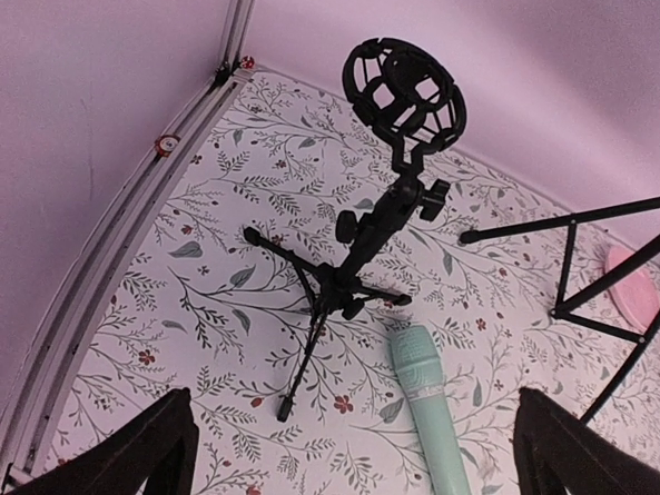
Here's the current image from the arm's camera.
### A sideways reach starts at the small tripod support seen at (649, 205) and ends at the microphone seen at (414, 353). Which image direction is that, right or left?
left

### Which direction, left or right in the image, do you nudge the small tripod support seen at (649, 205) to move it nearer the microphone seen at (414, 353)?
left

